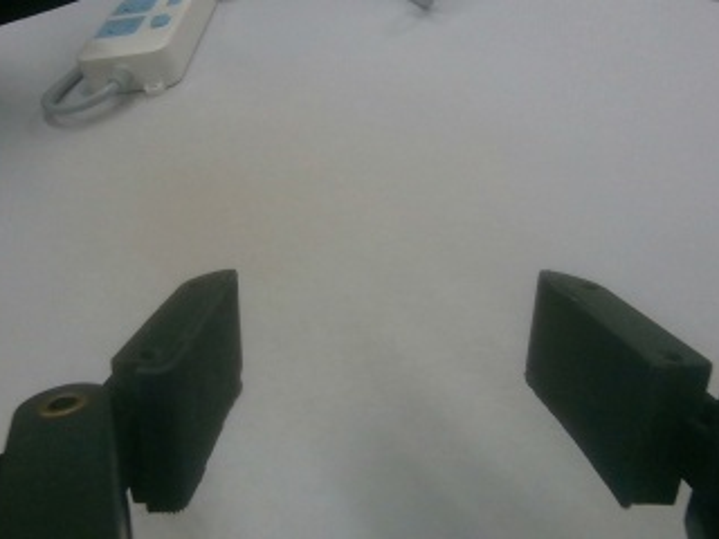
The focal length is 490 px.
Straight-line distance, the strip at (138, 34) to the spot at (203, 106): 87 millimeters.
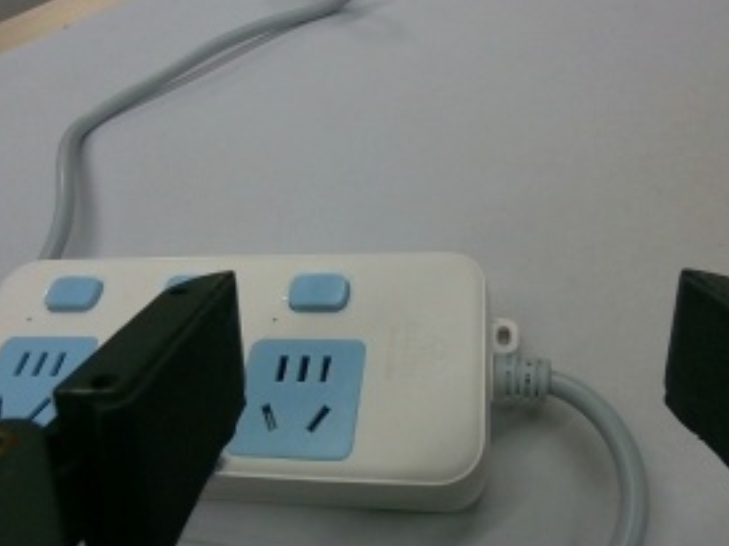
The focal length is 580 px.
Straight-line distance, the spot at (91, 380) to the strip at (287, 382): 95 millimeters.
